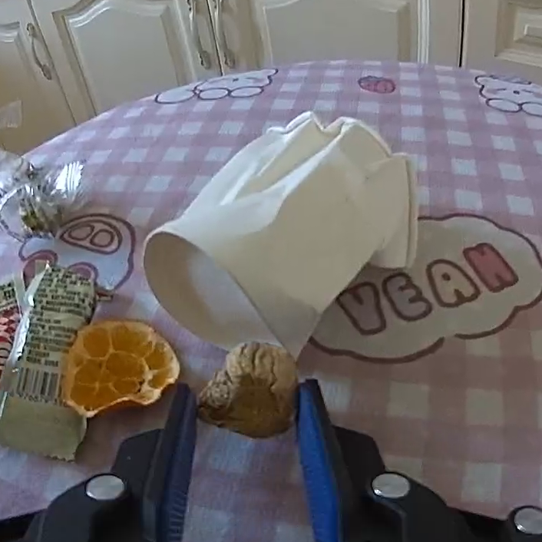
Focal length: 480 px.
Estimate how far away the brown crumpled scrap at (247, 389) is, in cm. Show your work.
True span ≈ 2.5 cm
Opposite edges: (243, 435), (253, 342)
Span in pixels = sqrt((253 - 243)^2 + (435 - 342)^2) = 94 px
Distance = focal length * true span / span in pixels = 480 * 2.5 / 94 = 12.8 cm
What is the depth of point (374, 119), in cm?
23.8
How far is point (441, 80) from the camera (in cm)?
26.2
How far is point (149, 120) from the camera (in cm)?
27.6
